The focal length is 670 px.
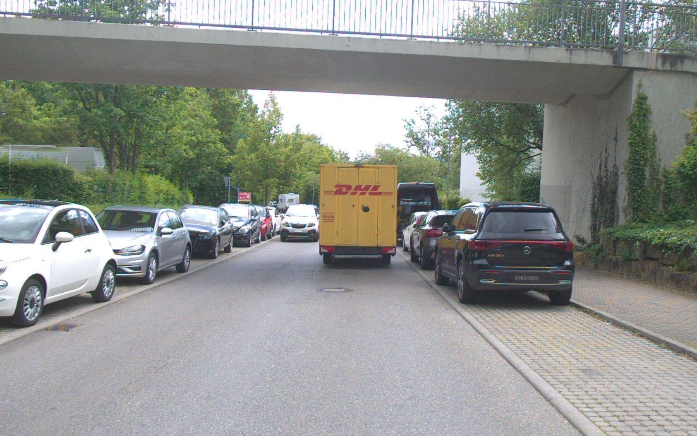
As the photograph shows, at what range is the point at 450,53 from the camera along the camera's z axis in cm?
1658

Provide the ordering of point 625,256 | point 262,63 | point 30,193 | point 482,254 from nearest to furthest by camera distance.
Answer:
point 482,254, point 625,256, point 262,63, point 30,193

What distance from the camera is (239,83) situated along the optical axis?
65.0 feet

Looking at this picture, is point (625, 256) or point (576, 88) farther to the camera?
point (576, 88)

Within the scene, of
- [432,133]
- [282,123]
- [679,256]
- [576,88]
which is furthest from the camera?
[432,133]

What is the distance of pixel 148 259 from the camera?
13.1 m

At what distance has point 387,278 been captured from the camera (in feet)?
50.8

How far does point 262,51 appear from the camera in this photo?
1639cm

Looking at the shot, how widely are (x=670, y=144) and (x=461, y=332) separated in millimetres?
11874

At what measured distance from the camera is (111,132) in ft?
98.2

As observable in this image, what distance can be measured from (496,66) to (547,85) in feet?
5.89

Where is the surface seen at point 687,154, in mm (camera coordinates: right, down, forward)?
(7842, -1401, 15345)

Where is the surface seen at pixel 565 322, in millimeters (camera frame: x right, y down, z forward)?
(2966, 1362, 9108)

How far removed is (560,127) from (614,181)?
13.4 ft

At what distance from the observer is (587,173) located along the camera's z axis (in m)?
19.8

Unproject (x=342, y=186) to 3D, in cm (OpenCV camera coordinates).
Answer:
(-17, -79, 1757)

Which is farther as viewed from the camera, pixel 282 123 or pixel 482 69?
pixel 282 123

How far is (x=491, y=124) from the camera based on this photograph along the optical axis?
26199mm

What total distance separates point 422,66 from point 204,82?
6713mm

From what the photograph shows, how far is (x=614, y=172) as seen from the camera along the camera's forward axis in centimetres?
1825

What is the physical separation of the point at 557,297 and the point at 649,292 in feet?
6.92

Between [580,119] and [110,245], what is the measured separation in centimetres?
1488

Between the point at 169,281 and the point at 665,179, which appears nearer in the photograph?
the point at 169,281
